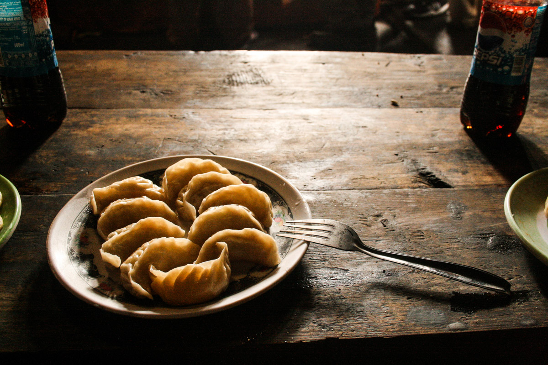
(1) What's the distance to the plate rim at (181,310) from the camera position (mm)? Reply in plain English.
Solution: Maybe 445 mm.
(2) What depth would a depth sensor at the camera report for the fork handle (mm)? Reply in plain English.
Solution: It's 497 mm away.
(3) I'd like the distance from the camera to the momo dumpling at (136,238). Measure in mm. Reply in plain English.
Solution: 500 mm or so.
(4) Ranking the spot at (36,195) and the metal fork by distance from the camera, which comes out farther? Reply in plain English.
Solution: Farther: the spot at (36,195)
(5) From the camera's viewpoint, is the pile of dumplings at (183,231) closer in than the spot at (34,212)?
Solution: Yes.
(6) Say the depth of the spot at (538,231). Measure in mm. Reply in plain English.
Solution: The depth is 539 mm.
